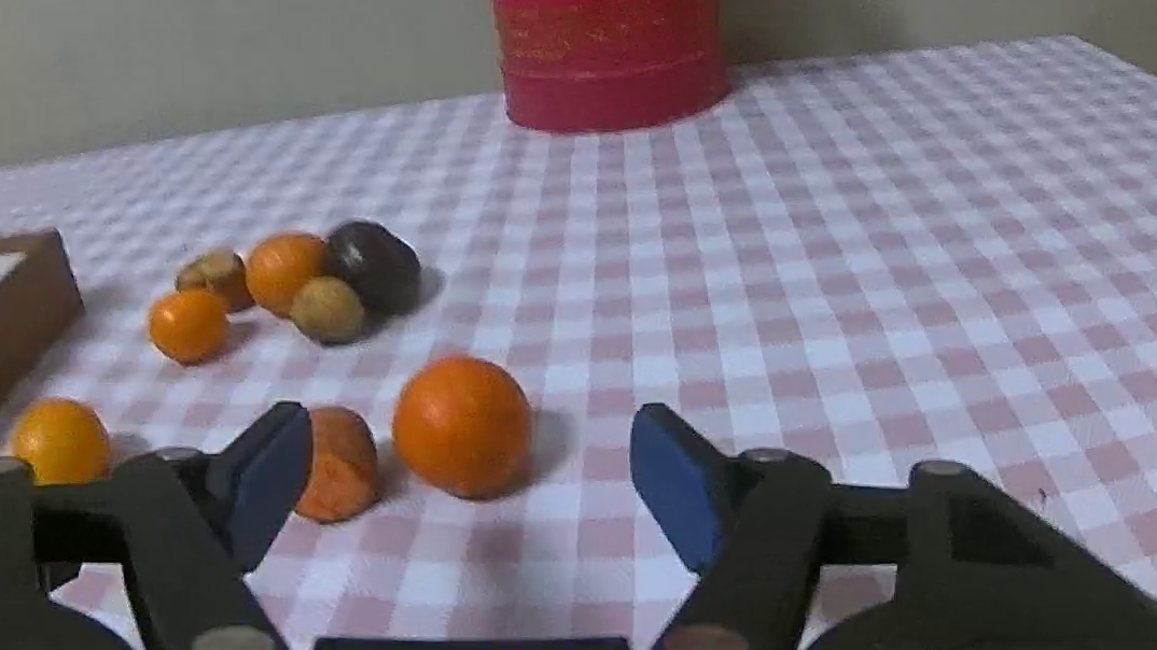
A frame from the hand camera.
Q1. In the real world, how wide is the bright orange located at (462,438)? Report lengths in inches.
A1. That'd be about 1.5 inches.

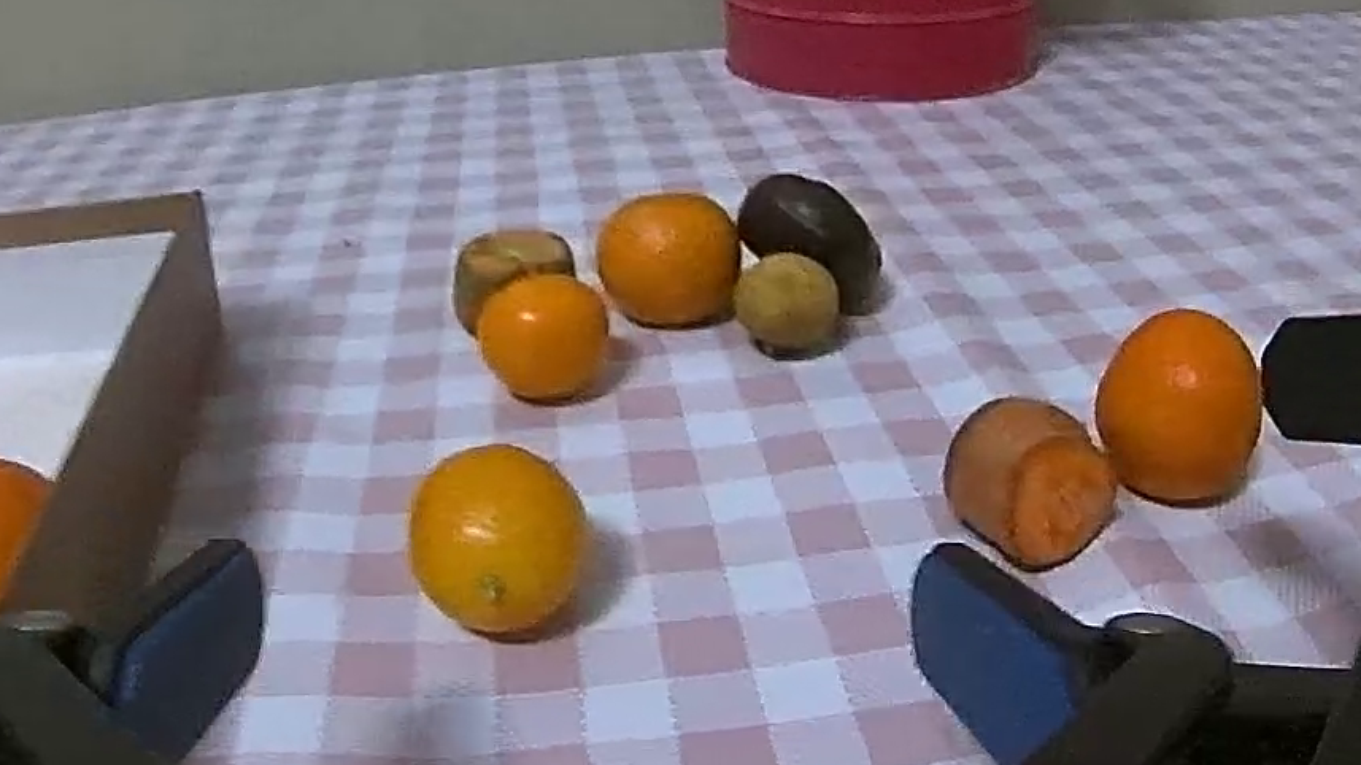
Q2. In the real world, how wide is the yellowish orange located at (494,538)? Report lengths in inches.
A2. That'd be about 1.3 inches.

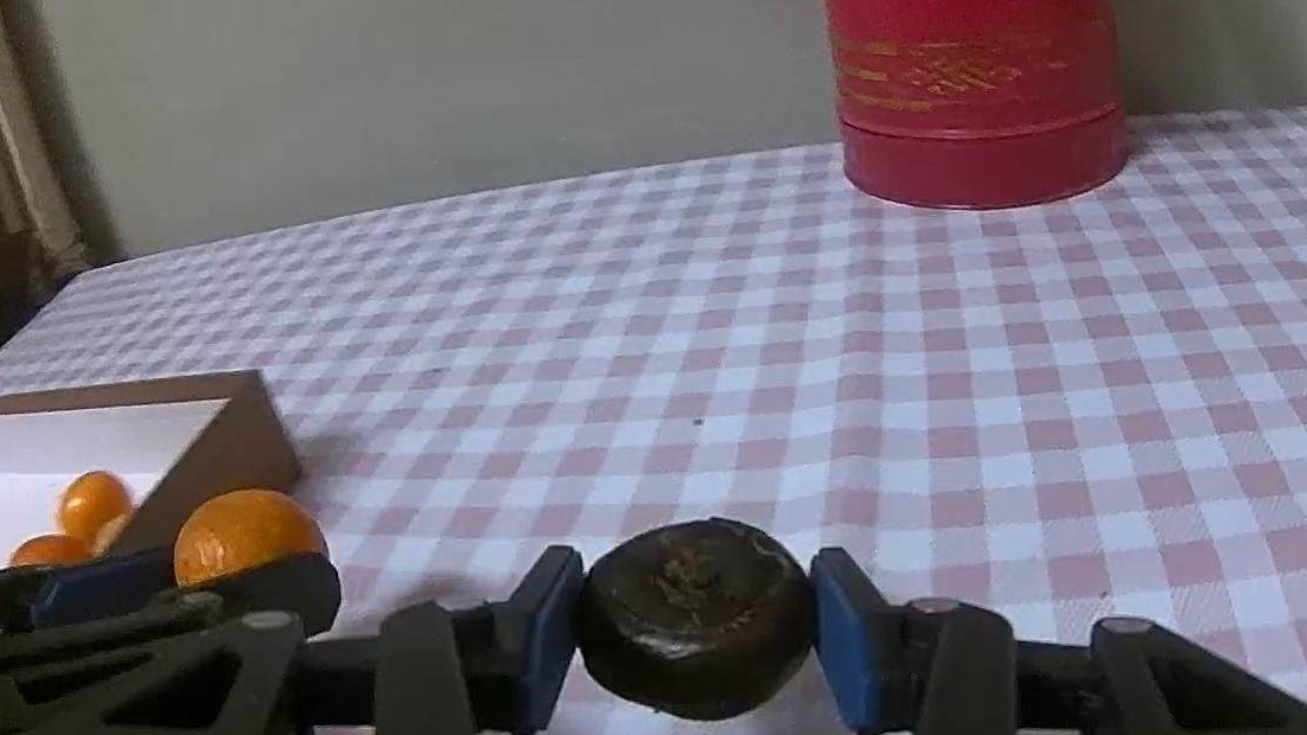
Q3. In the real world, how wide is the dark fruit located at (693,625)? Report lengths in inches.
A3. That'd be about 1.4 inches.

